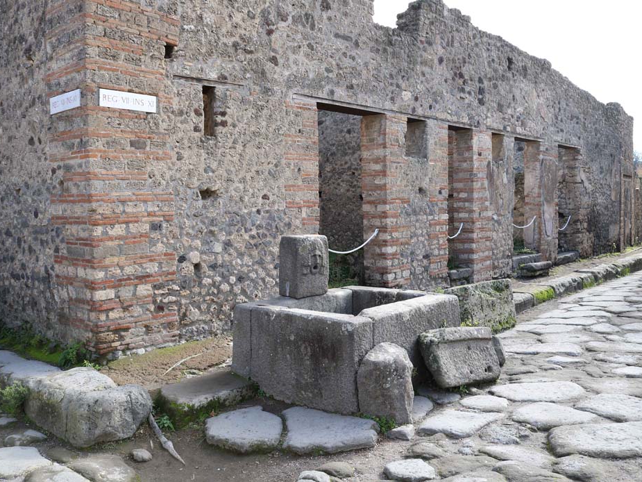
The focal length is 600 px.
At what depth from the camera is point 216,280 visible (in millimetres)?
5925

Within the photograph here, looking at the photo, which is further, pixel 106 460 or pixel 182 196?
pixel 182 196

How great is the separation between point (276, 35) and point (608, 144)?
41.8 ft

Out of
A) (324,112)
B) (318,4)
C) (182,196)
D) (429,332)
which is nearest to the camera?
(429,332)

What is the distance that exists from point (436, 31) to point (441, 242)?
10.3 ft

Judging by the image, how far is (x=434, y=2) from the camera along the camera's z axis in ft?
29.1

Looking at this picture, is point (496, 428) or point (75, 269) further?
point (75, 269)

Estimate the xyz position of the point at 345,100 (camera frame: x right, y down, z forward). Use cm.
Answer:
(30, -173, 742)

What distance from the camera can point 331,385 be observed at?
4.06 meters

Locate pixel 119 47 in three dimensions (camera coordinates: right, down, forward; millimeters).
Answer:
(-1714, -1645, 5105)

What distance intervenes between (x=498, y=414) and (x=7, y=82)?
5.64m

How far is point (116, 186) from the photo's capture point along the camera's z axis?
16.7ft

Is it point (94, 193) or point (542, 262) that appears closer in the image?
point (94, 193)

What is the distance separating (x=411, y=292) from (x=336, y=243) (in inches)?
181

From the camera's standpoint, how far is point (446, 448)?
11.7 ft

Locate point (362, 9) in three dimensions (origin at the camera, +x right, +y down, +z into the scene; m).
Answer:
(0.53, -2.97, 7.73)

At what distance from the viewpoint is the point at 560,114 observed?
13103 millimetres

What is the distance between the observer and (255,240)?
20.7 feet

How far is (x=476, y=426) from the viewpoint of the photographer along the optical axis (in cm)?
386

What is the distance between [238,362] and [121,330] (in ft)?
3.76

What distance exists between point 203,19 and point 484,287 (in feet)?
13.1

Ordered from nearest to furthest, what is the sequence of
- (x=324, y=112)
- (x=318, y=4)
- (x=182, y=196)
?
(x=182, y=196) → (x=318, y=4) → (x=324, y=112)

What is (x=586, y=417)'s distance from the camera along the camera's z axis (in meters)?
3.90
